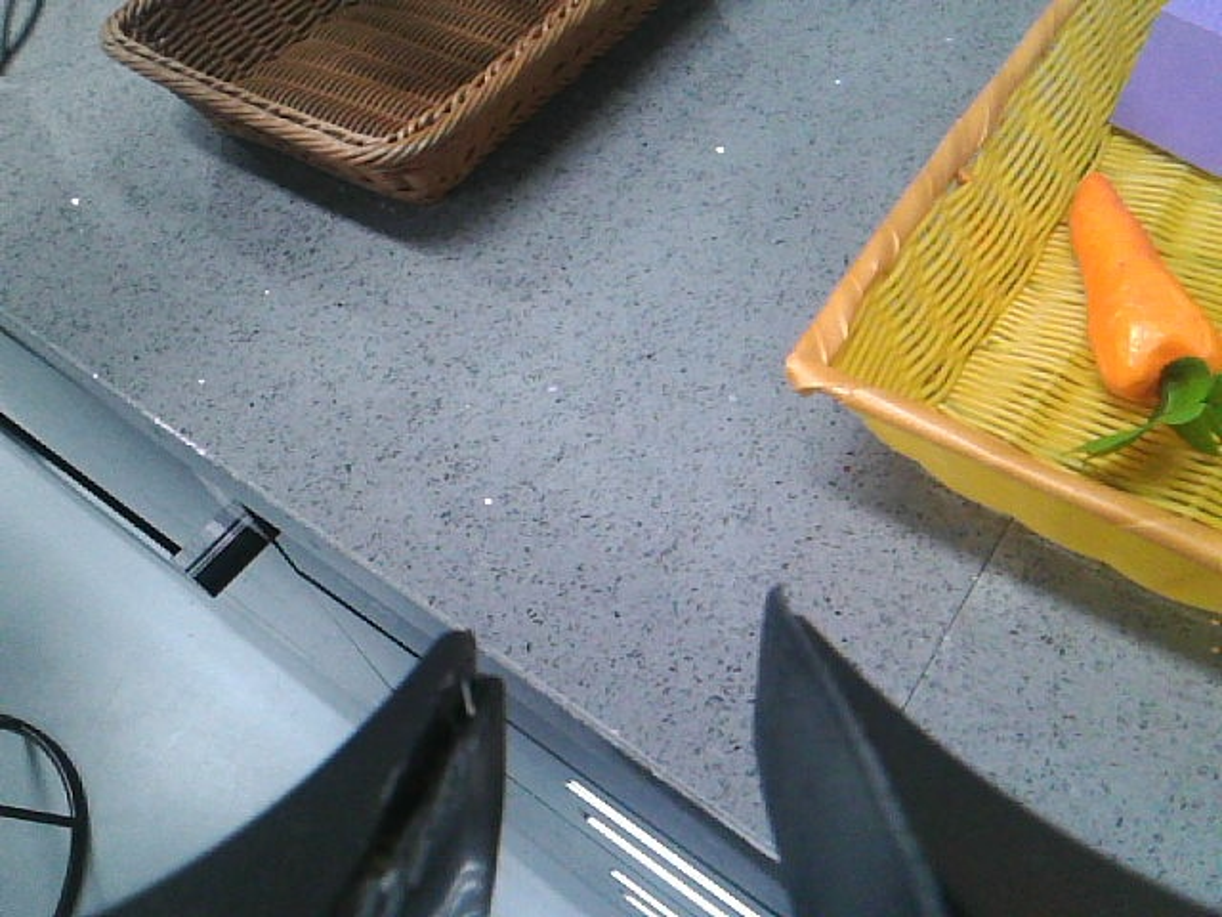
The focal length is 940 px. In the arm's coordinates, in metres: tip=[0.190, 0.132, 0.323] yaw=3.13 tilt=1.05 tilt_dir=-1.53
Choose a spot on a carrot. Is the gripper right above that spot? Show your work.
Carrot: pixel (1137, 295)
Going straight down, the gripper lands: below the picture
Error right in the picture ≈ 0.178 m
Error up in the picture ≈ 0.213 m
Picture right, in the arm's axes = (cos(yaw), sin(yaw)) = (cos(3.13), sin(3.13)) = (-1.000, 0.012)
Picture up, in the arm's axes = (-sin(yaw), cos(yaw)) = (-0.012, -1.000)
Move = error right · picture right + error up · picture up = 0.178 · (-1.000, 0.012) + 0.213 · (-0.012, -1.000) = (-0.181, -0.211) m
Goal = tip + move = (0.190, 0.132) + (-0.181, -0.211) = (0.009, -0.079) m
Length of the move = √((-0.181)² + (-0.211)²) = 0.278 m
Lined up (within 0.02 m)? 0.278 ≥ 0.02, so no
